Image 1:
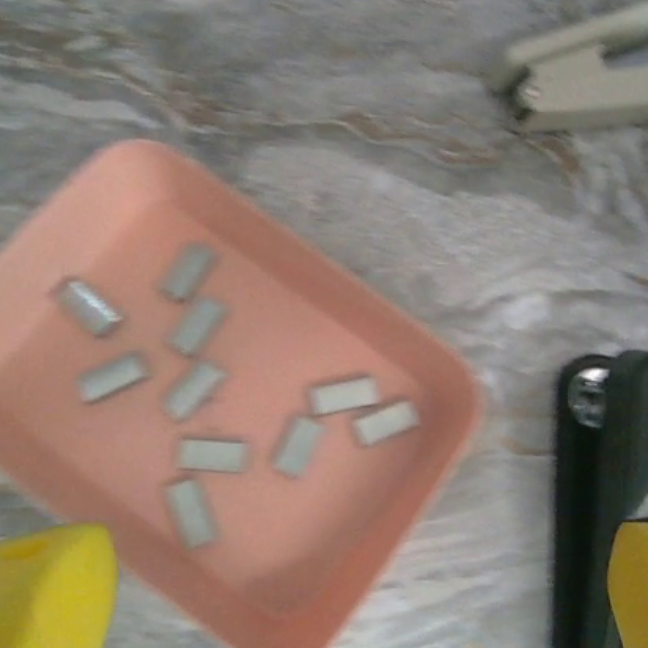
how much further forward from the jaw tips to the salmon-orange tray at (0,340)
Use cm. 15.5 cm.
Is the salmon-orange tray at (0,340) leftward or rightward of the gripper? Left.
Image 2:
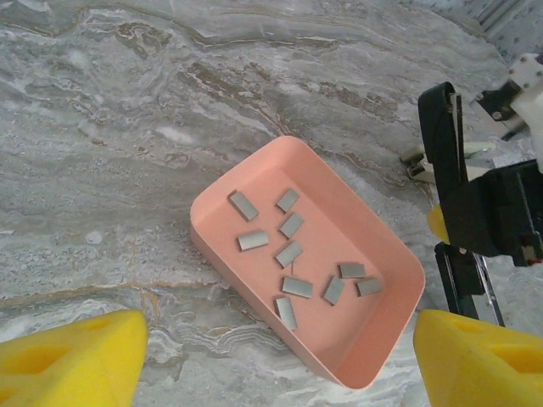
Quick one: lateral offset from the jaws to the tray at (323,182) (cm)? Right: 4.0 cm.
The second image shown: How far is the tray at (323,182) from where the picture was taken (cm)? 30.8 cm.
